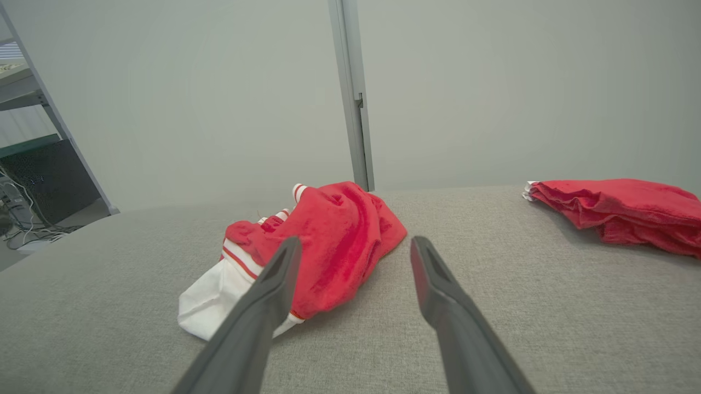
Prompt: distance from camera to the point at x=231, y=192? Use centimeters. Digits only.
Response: 89.1

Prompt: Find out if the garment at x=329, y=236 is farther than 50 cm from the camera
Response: No

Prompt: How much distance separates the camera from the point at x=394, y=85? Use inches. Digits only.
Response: 25.0

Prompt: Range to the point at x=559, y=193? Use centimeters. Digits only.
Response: 29.4

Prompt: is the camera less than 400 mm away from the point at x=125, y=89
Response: No

